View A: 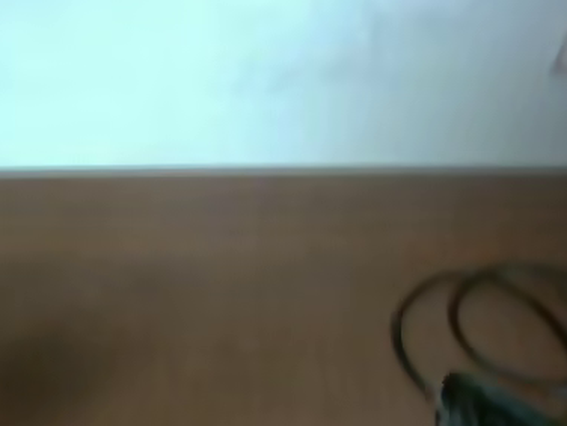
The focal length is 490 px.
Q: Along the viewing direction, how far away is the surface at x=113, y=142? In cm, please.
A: Estimated at 58.6 centimeters.
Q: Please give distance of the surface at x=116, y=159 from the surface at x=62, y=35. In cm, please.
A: Just about 16.6 centimeters.
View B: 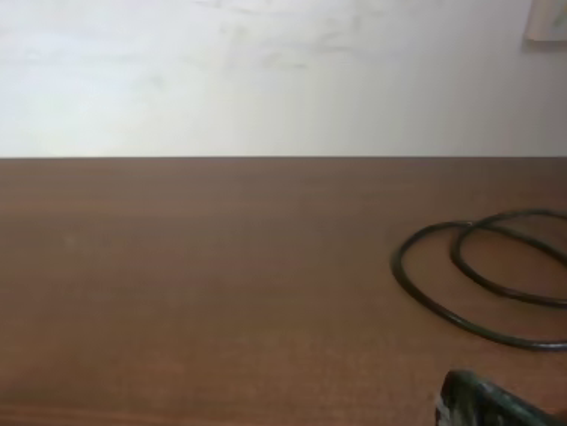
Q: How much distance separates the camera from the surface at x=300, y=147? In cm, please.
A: Around 62.9 centimeters.
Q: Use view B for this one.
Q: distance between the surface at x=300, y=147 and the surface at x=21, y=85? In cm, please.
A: Around 35.2 centimeters.
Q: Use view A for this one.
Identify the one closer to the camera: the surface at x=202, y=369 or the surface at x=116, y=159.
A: The surface at x=202, y=369 is the nearer one.
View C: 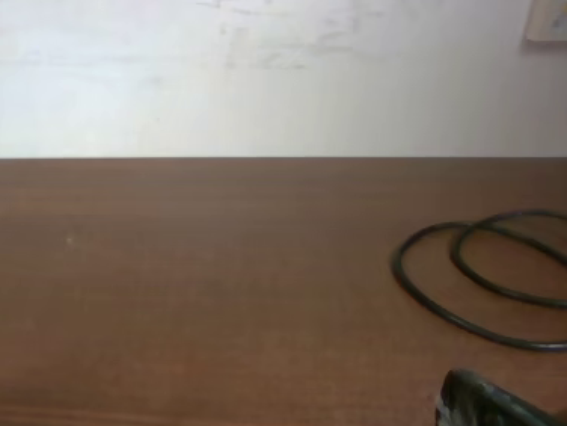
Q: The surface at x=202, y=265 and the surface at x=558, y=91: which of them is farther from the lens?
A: The surface at x=558, y=91 is further.
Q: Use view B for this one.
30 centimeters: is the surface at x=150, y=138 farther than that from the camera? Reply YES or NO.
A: YES
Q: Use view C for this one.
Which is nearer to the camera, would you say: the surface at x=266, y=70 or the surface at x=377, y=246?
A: The surface at x=377, y=246.
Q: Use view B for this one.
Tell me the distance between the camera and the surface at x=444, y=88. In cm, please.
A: 61.1 centimeters or so.
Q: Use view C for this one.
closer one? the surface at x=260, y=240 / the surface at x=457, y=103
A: The nearer one is the surface at x=260, y=240.
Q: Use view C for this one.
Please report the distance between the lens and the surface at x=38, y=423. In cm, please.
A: It's roughly 26.7 centimeters from the lens.
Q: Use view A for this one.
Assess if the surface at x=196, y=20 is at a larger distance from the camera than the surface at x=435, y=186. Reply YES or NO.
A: NO
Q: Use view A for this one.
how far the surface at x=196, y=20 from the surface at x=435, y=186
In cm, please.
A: Best guess: 33.9 centimeters.
